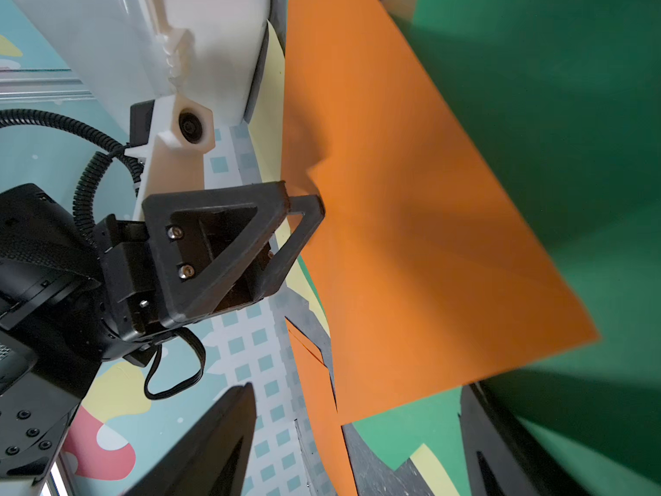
Which is further into the scene, pixel (x=264, y=275) or pixel (x=210, y=438)?
pixel (x=264, y=275)
What is the Euclidean distance between pixel (x=543, y=217) and pixel (x=605, y=395), in cm? A rough figure will do. Digits only.
4
Need depth of pixel (x=149, y=449) from the camera. (in cm) A rough figure will do. Digits only.
62
Estimate the camera's range to pixel (x=605, y=395). (in cm) A rough figure will do. Digits only.
6
What's the range from the camera to pixel (x=195, y=58), in cm? A rough figure will do. Digits only.
22
In three-dimensional space, how far apart are pixel (x=264, y=275) and pixel (x=210, y=438), in cm? A rough figure will do. Digits only.
14
From this vantage point, how far off is pixel (x=543, y=217), in cm? A rough figure will do. Digits only.
6
Please tell me the depth of pixel (x=470, y=121) as seen from the camera. (in cm) A rough figure will do. Digits only.
7
